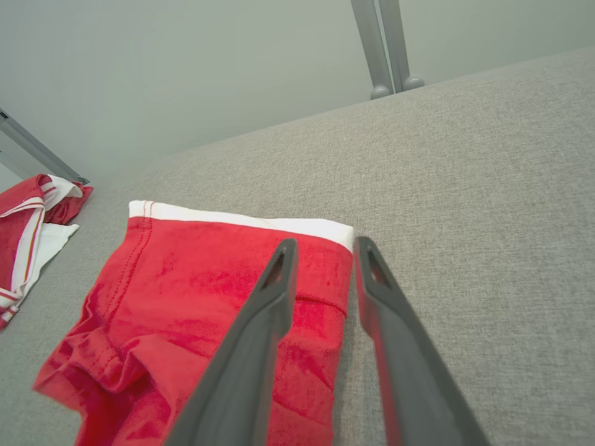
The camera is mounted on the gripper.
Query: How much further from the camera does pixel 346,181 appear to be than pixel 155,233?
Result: around 4.5 centimeters
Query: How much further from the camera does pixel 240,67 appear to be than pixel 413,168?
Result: around 39.6 centimeters
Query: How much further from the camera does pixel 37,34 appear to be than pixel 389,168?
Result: around 40.4 centimeters
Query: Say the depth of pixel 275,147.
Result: around 35.5 centimeters
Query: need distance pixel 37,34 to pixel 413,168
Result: around 85.0 centimeters
